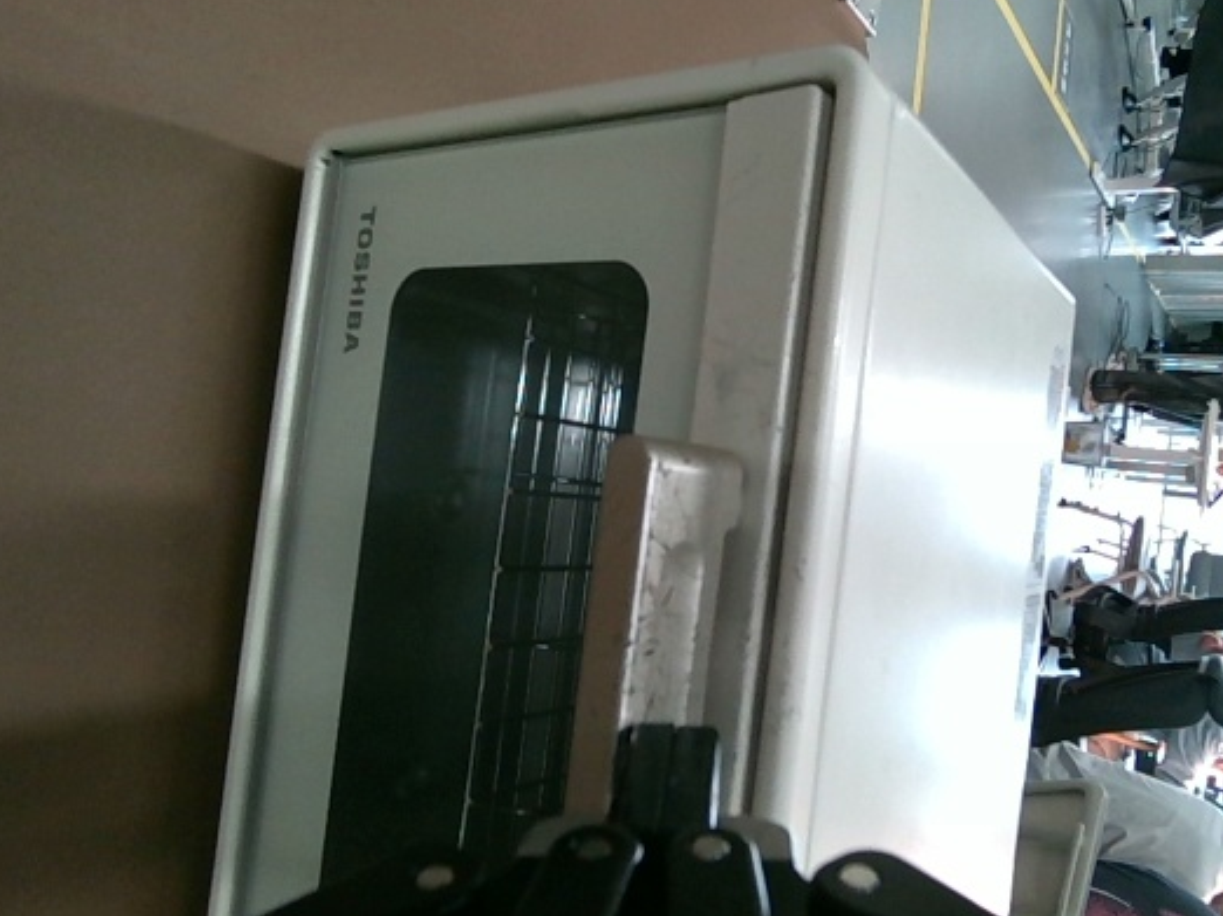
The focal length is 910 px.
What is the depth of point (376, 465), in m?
0.251
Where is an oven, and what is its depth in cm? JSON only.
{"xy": [736, 479], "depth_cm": 17.6}
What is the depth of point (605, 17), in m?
0.416
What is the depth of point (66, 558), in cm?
24.5
